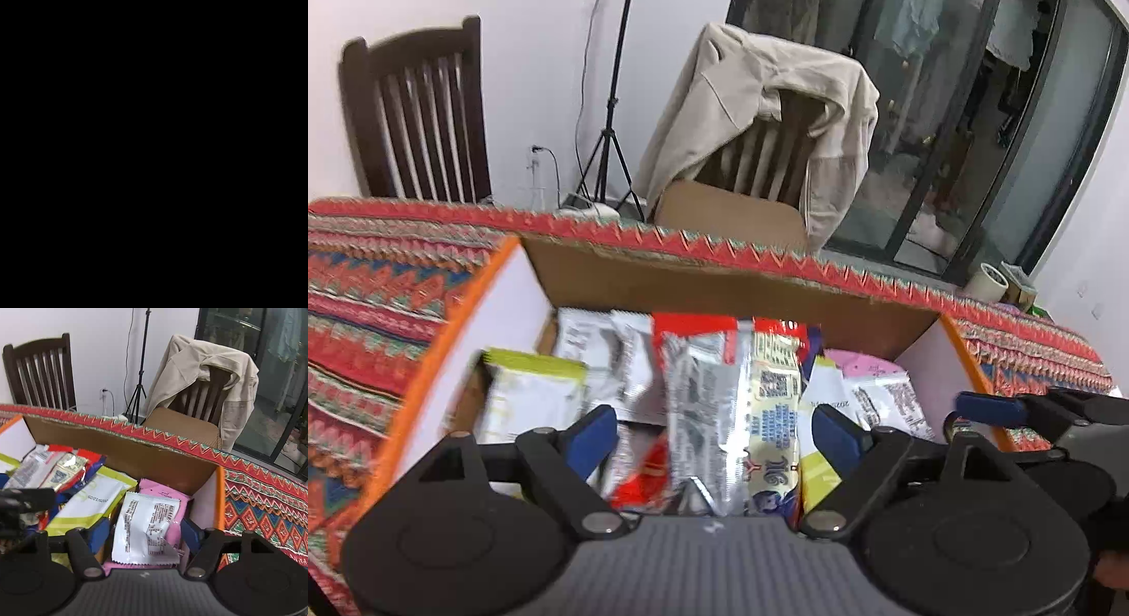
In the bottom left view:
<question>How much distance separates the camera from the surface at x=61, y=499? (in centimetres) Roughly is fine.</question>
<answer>Approximately 15 centimetres.</answer>
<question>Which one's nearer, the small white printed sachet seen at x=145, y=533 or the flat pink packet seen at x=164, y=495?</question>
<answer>The small white printed sachet.</answer>
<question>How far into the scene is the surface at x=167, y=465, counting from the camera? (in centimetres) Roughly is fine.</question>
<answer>Approximately 21 centimetres.</answer>
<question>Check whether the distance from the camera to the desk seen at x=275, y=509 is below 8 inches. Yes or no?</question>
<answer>No.</answer>
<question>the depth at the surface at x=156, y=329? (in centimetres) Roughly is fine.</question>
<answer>Approximately 115 centimetres.</answer>
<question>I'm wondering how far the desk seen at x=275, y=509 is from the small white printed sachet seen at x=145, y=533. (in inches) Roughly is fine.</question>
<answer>Approximately 9 inches.</answer>
